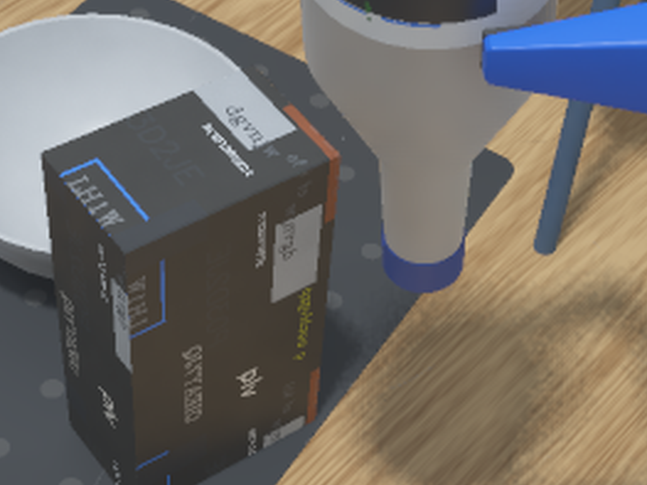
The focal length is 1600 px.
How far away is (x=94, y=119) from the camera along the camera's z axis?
0.877m

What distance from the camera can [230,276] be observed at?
64.7cm

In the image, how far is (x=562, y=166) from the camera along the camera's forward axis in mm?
804

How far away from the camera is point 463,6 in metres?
0.430

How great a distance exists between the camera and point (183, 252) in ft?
2.025

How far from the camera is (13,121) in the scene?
86.0 centimetres

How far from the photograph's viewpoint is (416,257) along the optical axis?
1.842 feet

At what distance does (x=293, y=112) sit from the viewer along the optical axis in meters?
0.651
